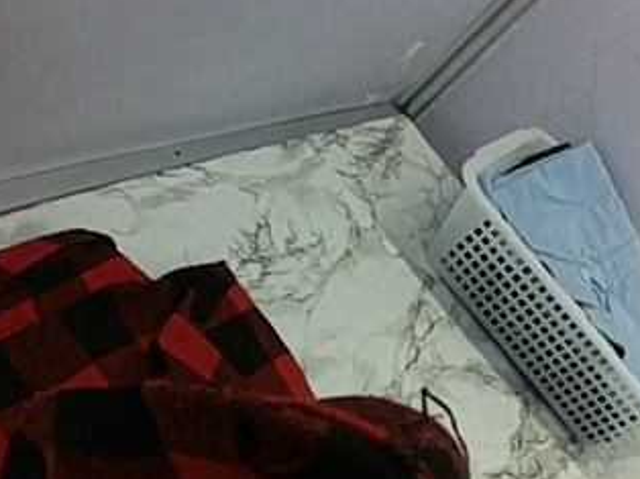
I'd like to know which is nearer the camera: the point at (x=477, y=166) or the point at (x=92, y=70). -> The point at (x=92, y=70).
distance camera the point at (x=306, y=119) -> 67.2 centimeters.
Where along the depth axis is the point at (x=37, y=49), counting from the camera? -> 34.7 centimeters.
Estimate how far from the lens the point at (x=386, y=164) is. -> 71.1 centimeters.
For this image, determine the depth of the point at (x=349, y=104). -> 74.7 centimeters.
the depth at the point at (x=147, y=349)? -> 39.7 centimeters.
